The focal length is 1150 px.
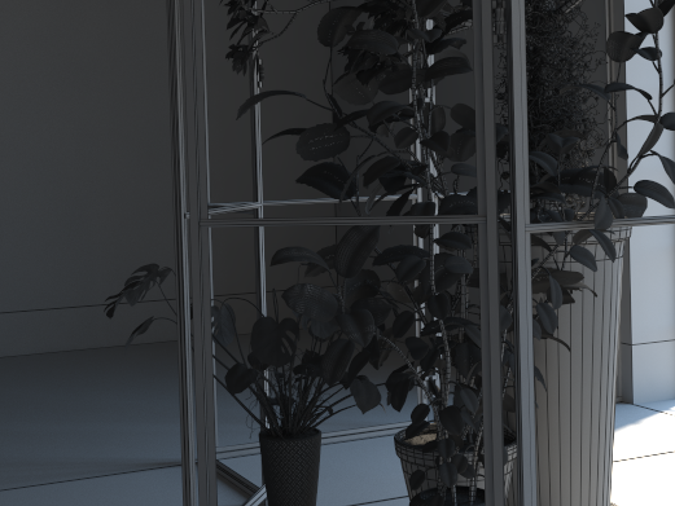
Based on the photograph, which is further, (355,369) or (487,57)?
(355,369)

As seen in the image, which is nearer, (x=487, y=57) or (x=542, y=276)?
(x=487, y=57)

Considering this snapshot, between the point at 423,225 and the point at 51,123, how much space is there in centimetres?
566

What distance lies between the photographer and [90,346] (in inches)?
330

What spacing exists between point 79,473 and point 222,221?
7.64 ft

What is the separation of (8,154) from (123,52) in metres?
1.13

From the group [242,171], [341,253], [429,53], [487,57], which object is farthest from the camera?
[242,171]

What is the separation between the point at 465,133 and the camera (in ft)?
12.0

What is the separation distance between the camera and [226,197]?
877cm

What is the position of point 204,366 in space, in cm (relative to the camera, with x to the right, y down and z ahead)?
(-36, 31, 313)

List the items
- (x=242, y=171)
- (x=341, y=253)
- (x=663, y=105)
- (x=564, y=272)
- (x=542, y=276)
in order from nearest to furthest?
(x=341, y=253), (x=564, y=272), (x=542, y=276), (x=663, y=105), (x=242, y=171)

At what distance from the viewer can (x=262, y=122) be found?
886 centimetres

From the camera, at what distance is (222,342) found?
422cm

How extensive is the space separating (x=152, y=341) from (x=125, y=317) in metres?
0.28

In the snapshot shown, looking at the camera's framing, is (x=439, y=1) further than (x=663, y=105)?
No

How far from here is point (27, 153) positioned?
810 centimetres

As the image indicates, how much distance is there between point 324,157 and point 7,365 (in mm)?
4504

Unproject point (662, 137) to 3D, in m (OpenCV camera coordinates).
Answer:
(1.71, -0.61, 6.09)

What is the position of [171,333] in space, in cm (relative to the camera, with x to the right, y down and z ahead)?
(-125, 60, 865)

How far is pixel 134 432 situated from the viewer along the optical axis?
5.72 meters

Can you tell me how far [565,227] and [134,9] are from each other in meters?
6.04

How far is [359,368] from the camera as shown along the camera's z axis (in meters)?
3.36

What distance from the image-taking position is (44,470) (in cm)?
506
